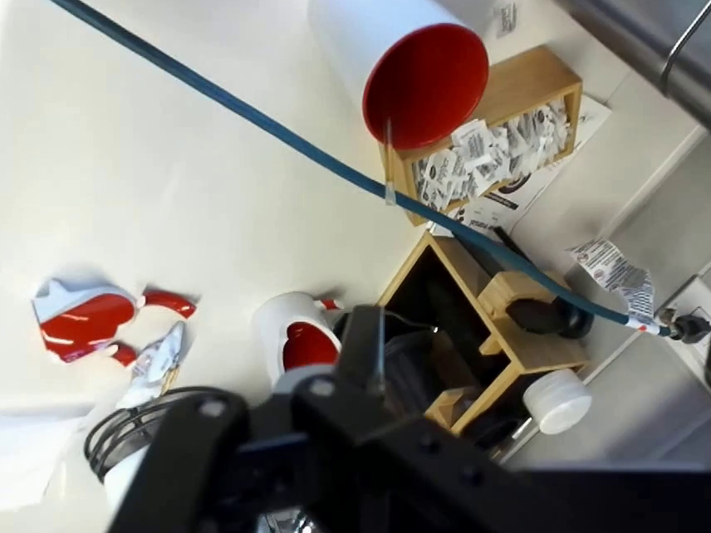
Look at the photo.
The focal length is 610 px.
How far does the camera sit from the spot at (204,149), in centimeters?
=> 49.1
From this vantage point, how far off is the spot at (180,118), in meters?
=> 0.463
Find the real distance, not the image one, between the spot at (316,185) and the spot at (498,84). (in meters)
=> 0.186
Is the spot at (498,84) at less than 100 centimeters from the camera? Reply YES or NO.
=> YES
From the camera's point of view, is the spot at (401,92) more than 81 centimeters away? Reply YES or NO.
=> NO
